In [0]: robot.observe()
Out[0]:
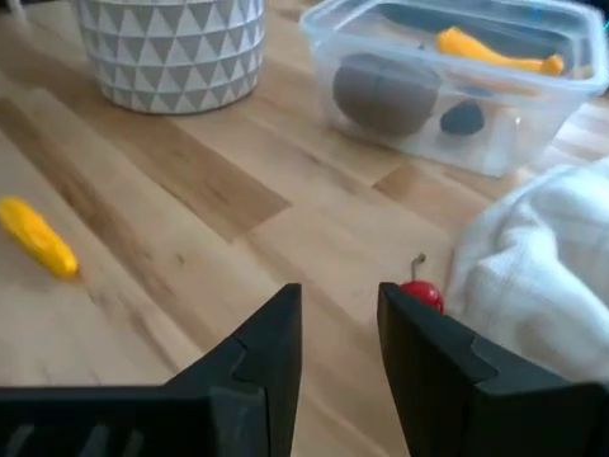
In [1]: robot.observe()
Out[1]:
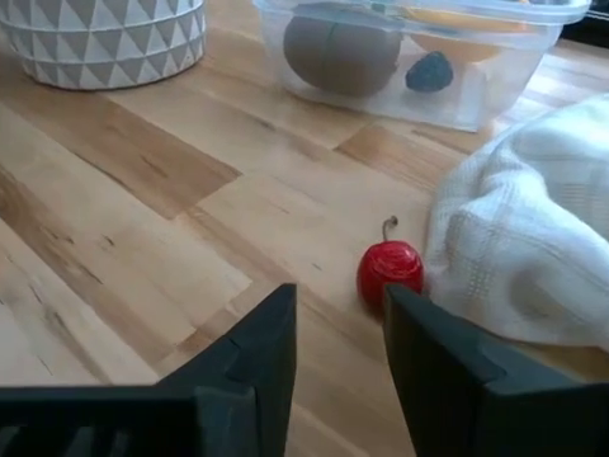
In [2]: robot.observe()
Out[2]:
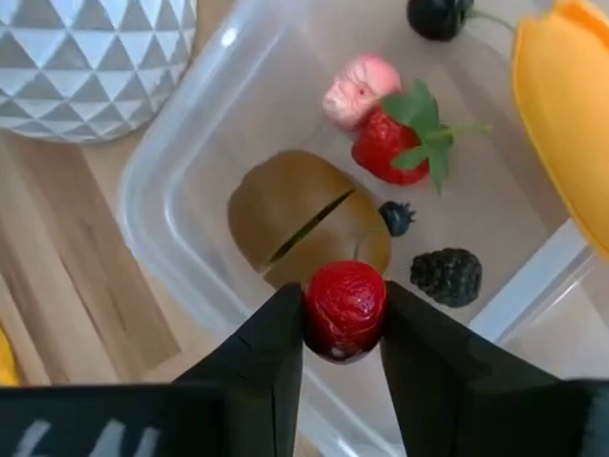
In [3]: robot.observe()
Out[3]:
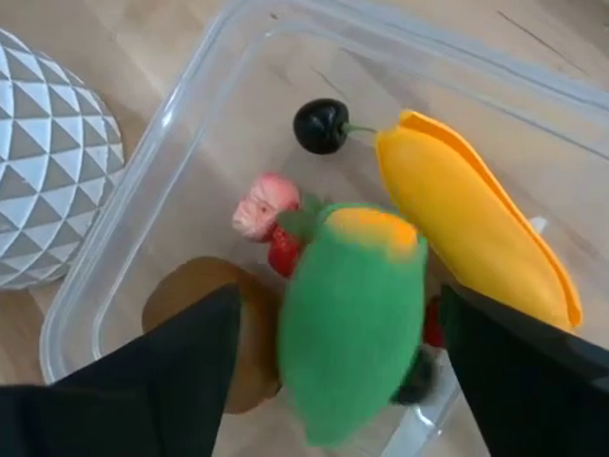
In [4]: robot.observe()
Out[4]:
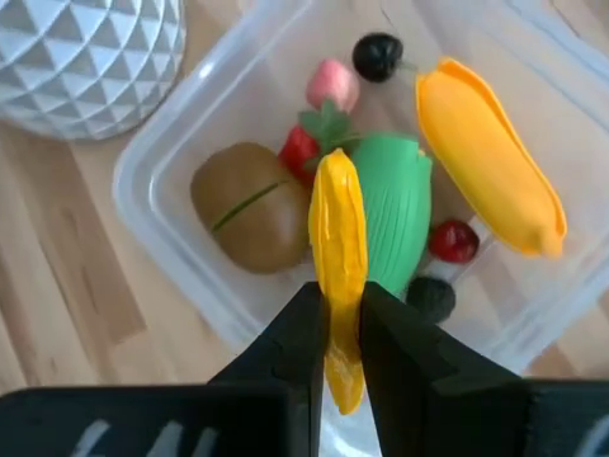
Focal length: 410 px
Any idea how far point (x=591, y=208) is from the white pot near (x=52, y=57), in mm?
258
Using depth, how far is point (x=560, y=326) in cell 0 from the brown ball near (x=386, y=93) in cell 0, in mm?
155
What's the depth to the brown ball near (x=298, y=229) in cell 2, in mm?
144
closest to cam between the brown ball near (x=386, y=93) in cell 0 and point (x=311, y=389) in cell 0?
point (x=311, y=389) in cell 0
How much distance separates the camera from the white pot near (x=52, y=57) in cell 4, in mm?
171
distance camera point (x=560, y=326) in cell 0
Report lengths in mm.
132
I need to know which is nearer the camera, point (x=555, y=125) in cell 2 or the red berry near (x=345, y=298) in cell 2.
red berry near (x=345, y=298) in cell 2
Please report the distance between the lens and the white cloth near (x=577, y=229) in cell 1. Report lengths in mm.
112
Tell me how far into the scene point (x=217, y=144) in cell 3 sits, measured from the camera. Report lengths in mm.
214
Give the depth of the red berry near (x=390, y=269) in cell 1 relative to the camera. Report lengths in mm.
128
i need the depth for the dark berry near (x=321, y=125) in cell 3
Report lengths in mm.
177
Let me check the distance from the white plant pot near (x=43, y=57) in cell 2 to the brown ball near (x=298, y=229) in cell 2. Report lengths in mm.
105
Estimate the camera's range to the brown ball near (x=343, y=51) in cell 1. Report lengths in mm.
213
